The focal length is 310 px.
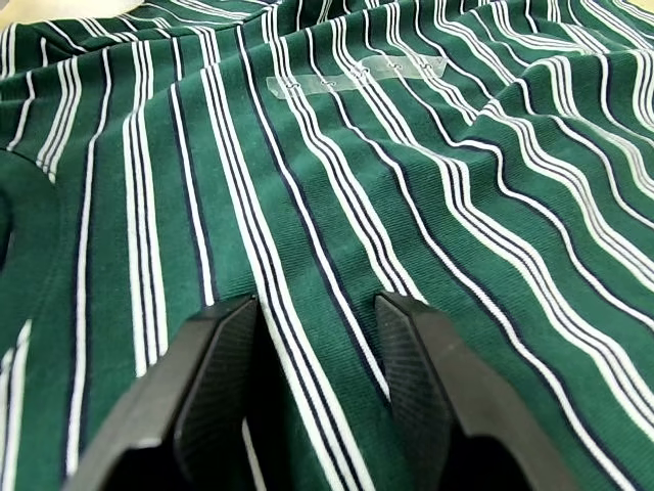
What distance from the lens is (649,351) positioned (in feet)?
0.30

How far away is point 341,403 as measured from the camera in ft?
0.28

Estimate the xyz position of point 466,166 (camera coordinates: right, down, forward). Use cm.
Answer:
(5.6, -3.9, 12.5)

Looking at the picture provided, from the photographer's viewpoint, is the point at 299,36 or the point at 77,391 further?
the point at 299,36

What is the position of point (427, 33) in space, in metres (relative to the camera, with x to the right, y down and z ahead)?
(0.062, -0.143, 0.193)

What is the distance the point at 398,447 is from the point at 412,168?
0.10 metres

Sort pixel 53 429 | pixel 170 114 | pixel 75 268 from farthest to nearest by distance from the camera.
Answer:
pixel 170 114, pixel 75 268, pixel 53 429

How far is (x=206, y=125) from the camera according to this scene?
0.470 feet

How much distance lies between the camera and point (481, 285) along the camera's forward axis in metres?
0.10

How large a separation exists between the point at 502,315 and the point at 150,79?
7.73 inches

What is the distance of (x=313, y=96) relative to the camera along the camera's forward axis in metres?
0.16

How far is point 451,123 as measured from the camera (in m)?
0.15

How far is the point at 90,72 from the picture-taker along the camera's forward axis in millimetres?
157

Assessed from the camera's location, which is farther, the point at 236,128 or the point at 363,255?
the point at 236,128

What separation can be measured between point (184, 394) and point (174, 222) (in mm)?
74

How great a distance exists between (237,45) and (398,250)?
0.511ft

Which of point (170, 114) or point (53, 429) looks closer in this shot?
point (53, 429)

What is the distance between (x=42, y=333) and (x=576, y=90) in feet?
0.76

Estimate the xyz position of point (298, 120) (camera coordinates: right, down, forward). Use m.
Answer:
(-0.014, -0.069, 0.150)

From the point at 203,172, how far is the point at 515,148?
5.23 inches

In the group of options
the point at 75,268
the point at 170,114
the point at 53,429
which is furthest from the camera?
the point at 170,114

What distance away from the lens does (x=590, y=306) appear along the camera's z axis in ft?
0.33

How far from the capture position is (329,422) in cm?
8.3
